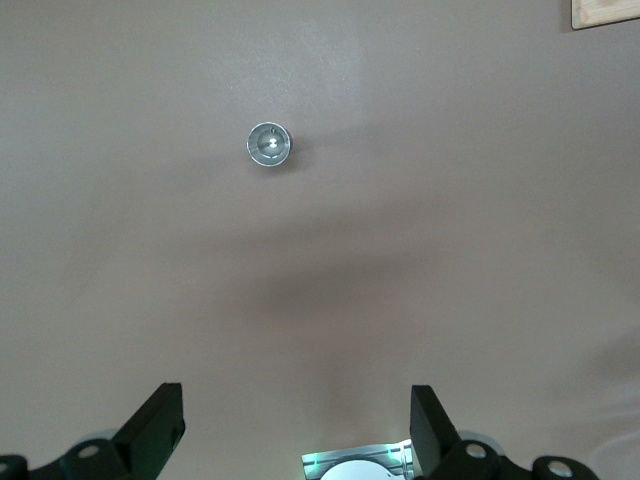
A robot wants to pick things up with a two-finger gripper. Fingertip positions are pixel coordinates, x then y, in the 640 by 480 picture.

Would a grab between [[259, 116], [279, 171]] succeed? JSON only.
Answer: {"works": true}

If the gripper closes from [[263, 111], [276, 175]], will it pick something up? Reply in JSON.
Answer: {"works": true}

